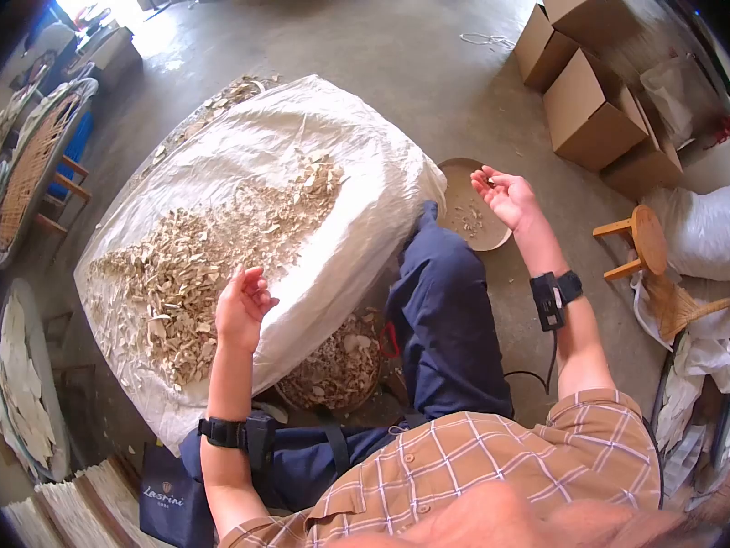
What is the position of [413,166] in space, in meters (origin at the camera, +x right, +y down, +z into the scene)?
(0.088, -0.200, 0.487)

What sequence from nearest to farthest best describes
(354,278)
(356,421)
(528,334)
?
(354,278) < (356,421) < (528,334)

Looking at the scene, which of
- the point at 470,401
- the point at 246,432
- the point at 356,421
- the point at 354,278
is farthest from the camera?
the point at 356,421

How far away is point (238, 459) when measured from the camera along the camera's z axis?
0.851 ft

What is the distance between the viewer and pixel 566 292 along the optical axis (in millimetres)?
293

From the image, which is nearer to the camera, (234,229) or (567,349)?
(567,349)

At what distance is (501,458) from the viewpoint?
19.3cm

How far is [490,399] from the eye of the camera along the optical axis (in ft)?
1.167

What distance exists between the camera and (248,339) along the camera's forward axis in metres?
0.328

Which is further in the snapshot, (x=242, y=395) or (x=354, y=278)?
(x=354, y=278)

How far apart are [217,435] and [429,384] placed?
31.7 cm

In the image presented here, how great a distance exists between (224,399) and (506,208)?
457 mm

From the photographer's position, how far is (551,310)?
27.7 centimetres

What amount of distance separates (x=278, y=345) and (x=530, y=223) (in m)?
0.432

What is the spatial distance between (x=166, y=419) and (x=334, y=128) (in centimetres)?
69.4

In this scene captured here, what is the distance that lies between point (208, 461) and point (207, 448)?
18mm

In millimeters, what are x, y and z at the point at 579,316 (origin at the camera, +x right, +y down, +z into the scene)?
(276, 50, 281)

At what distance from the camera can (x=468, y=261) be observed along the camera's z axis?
0.339 m

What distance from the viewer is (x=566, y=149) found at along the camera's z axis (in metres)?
0.826

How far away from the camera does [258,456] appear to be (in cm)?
27.1

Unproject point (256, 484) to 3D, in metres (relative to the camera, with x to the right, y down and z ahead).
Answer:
(-0.140, 0.266, 0.263)

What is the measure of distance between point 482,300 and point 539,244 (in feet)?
0.367
